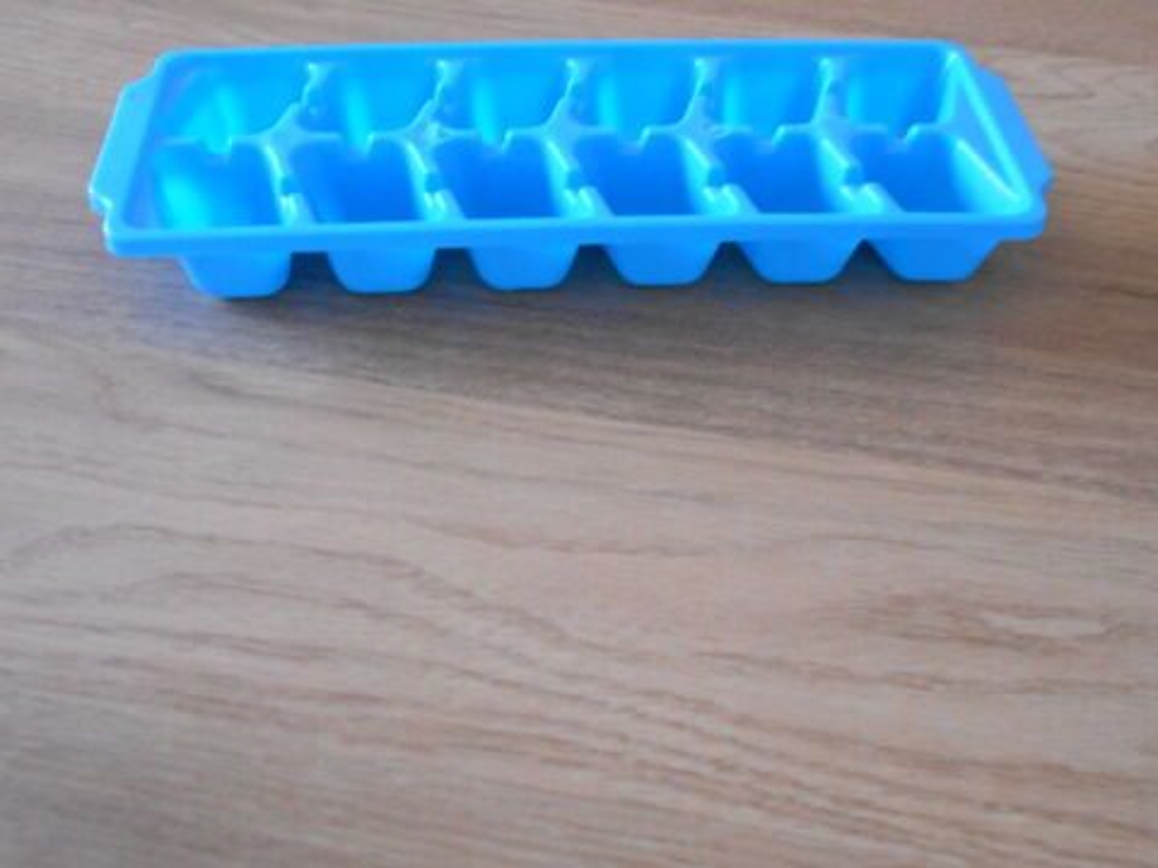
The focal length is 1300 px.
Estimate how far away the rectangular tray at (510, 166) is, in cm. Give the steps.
Endpoints: (90, 178), (1046, 160)
Actual size ≈ 28.1 cm
Size in pixels = sqrt((1046 - 90)^2 + (178 - 160)^2) = 956 px
Distance from the camera = focal length * actual size / size in pixels = 1300 * 28.1 / 956 = 38.2 cm
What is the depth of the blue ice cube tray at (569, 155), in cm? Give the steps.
Endpoints: (91, 179), (1047, 161)
Actual size ≈ 28.1 cm
Size in pixels = sqrt((1047 - 91)^2 + (179 - 161)^2) = 956 px
Distance from the camera = focal length * actual size / size in pixels = 1300 * 28.1 / 956 = 38.2 cm
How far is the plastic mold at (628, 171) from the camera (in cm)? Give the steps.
Endpoints: (90, 183), (1046, 159)
Actual size ≈ 28.1 cm
Size in pixels = sqrt((1046 - 90)^2 + (183 - 159)^2) = 956 px
Distance from the camera = focal length * actual size / size in pixels = 1300 * 28.1 / 956 = 38.2 cm
